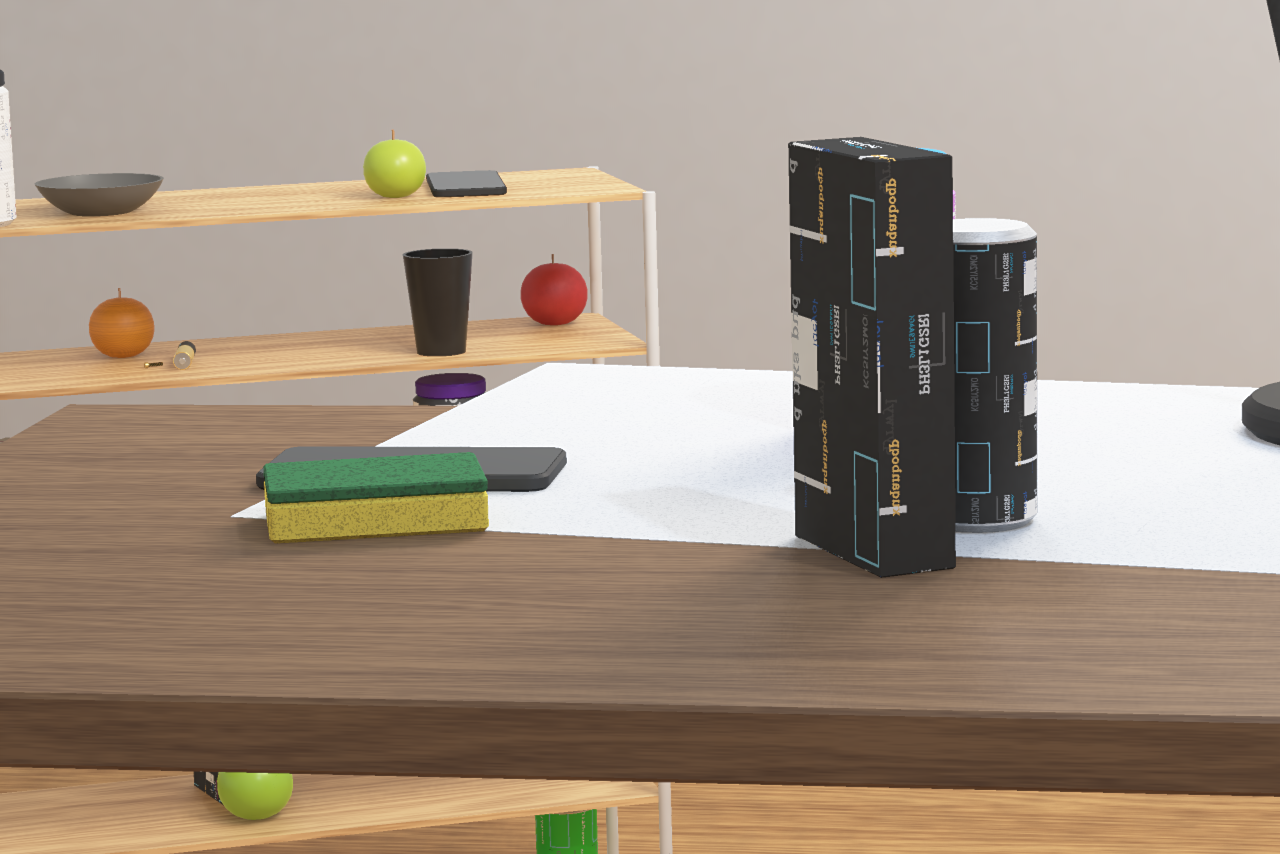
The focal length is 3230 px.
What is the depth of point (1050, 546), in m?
1.40
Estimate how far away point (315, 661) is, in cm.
124.9
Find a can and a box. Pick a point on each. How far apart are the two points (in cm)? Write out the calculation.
Can: pixel (995, 374), depth: about 141.2 cm
Box: pixel (873, 353), depth: about 133.8 cm
Offset in the image plane: about 5.9 cm
Depth offset = 141.2 - 133.8 = 7.4 cm
Distance = sqrt(offset in the image plane^2 + depth offset^2) = sqrt(5.9^2 + 7.4^2) = 9.5 cm
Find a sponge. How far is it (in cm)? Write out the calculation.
Position in the image: (375, 497)
Edges: (265, 503), (485, 491)
Span in the image = sqrt((485 - 265)^2 + (503 - 491)^2) = 220 px
Real span: about 9.9 cm
Depth = focal length * real span / span in the image = 3230 * 9.9 / 220 = 145.3 cm
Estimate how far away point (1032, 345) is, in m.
1.42
